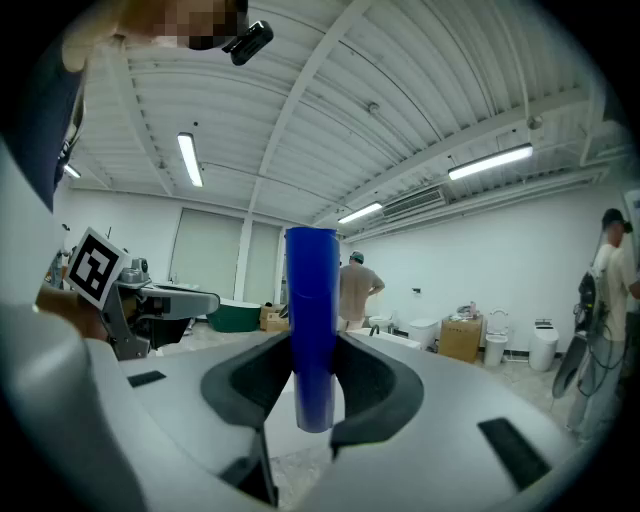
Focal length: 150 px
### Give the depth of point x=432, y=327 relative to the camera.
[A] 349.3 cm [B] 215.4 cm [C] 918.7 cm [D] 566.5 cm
B

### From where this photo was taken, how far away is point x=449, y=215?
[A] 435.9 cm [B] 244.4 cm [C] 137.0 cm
B

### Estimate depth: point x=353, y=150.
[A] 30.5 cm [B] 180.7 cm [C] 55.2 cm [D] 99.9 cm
B

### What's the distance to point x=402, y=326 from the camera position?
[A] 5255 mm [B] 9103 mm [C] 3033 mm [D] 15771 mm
C

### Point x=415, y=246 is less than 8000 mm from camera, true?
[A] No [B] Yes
B

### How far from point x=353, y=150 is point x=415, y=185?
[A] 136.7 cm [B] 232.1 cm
A

